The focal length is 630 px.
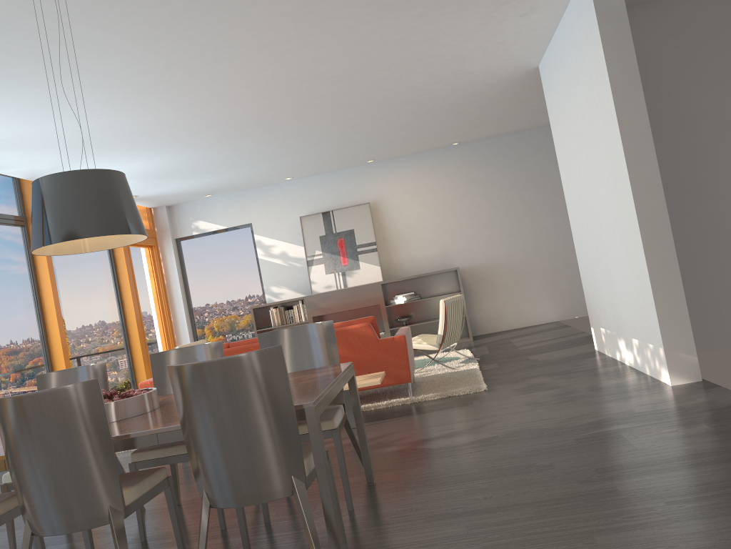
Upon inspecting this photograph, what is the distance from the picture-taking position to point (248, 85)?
582 cm

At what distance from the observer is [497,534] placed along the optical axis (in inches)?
105

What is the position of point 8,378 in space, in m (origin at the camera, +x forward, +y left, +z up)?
(6.91, 3.90, -1.19)

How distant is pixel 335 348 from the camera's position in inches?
149

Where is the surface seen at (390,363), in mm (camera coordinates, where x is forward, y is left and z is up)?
(5802, -232, -865)

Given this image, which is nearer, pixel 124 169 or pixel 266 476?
pixel 266 476

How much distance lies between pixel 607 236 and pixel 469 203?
5.00 metres

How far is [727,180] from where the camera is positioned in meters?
5.57

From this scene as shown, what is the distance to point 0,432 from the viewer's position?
2.54 metres

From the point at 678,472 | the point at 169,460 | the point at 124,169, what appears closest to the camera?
the point at 678,472

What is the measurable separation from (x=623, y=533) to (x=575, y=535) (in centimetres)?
18

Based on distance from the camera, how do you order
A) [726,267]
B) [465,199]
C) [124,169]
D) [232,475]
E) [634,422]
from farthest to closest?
[465,199], [124,169], [726,267], [634,422], [232,475]

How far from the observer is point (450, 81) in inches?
270

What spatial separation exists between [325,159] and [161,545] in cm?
705

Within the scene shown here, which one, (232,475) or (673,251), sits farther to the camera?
(673,251)

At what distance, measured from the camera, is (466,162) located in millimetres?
10473

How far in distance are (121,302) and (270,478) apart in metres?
7.92

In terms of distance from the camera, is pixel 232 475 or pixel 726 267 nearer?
pixel 232 475

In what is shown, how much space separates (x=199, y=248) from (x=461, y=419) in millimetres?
7376

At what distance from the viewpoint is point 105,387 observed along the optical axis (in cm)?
398

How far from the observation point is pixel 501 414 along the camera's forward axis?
4720 millimetres

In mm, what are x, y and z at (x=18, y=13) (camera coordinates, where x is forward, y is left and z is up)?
(3841, 2103, 1550)

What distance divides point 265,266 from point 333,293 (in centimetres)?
153
